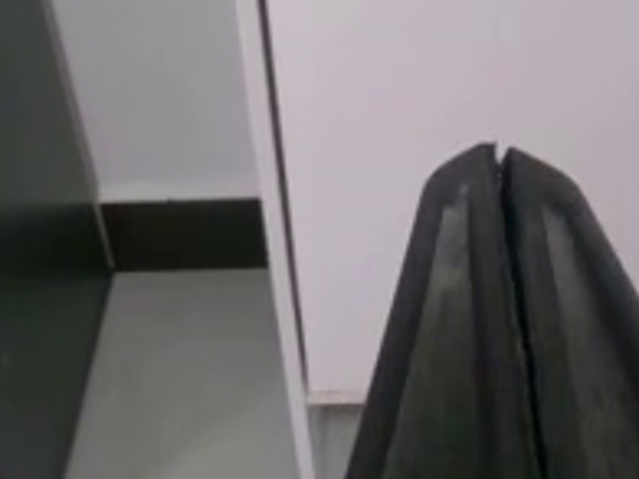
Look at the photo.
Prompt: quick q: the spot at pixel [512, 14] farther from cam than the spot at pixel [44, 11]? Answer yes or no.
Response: no

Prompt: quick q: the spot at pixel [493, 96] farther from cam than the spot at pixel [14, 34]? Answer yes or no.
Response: no

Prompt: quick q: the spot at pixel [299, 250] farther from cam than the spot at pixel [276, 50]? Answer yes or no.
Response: yes

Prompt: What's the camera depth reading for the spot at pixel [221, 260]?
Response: 88.6 cm

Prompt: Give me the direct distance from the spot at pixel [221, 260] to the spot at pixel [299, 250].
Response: 35.4 cm

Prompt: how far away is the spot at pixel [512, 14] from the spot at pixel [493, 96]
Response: 4.2 cm

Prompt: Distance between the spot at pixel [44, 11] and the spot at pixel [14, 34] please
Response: 6.2 cm

